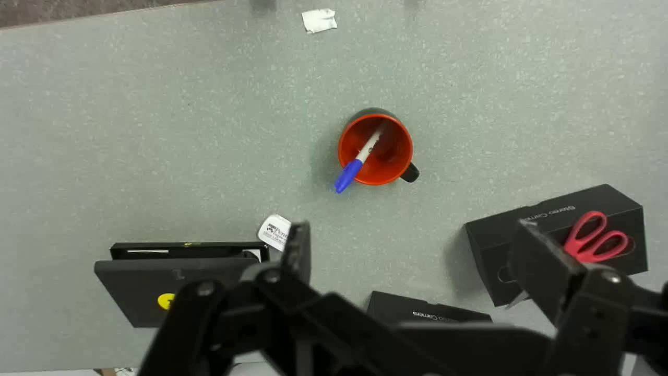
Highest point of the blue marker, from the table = 113 millimeters
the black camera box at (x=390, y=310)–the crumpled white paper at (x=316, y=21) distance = 444 millimeters
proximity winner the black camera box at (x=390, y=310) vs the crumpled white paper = The crumpled white paper
